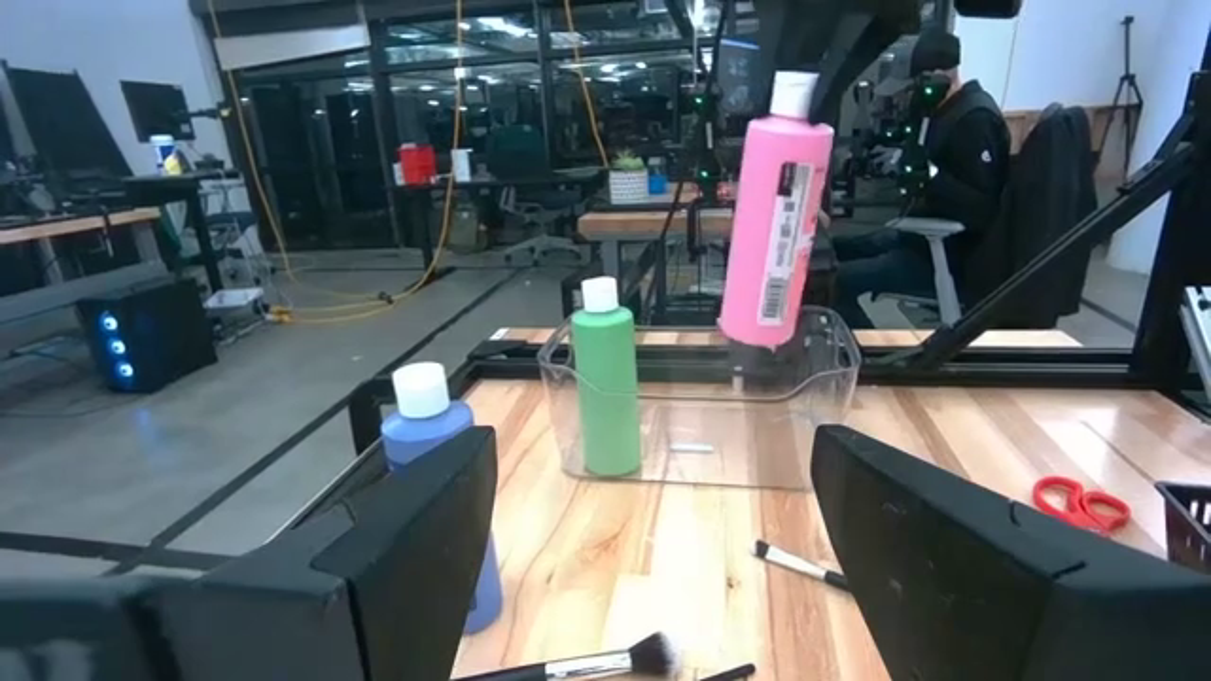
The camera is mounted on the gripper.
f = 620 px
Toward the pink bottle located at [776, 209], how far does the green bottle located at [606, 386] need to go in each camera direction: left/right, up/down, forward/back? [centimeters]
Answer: 10.0 to the right; 11.2 up; 12.7 back
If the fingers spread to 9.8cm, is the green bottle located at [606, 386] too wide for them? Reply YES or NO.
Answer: NO
